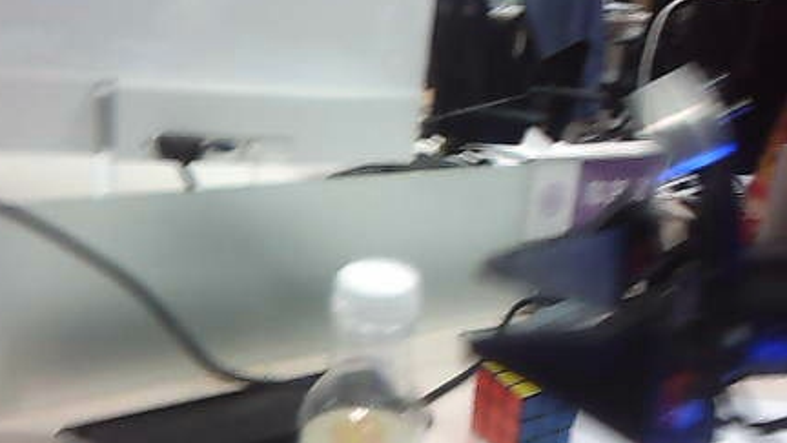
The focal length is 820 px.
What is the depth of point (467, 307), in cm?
84.1
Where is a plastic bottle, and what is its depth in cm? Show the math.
Location: (363, 420)
Edge pixels: (302, 416), (423, 432)
Apparent size = √((423 - 302)² + (432 - 416)²) = 122 px
Physical size ≈ 6.0 cm
Distance from the camera = focal length × physical size / apparent size = 820 × 6.0 / 122 = 40.3 cm
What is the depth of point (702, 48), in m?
1.185
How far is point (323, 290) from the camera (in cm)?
74.8
